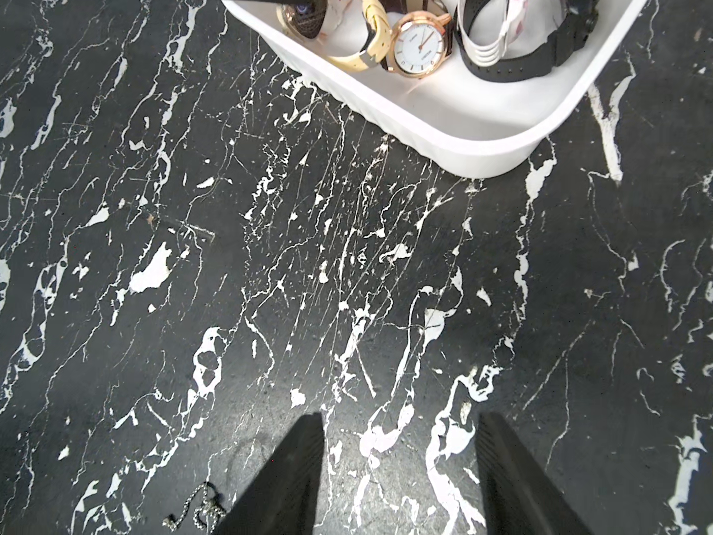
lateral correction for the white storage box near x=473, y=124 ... right
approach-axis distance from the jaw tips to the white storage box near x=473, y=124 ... 176 mm
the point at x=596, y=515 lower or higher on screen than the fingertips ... lower
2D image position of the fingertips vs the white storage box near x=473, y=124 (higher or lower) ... lower
